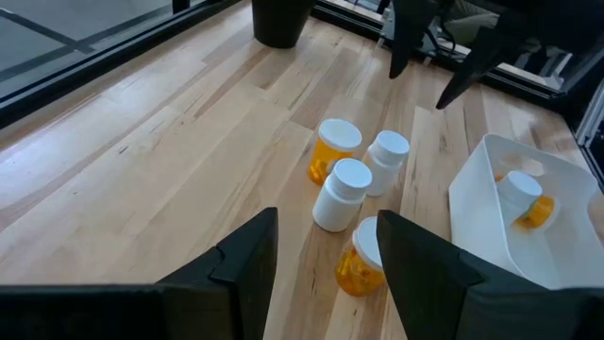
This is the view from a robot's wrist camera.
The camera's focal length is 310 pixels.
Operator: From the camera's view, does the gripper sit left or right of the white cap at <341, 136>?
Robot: Left
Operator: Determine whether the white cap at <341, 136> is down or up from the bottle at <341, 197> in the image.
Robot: Up
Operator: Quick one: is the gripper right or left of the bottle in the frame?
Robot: Left
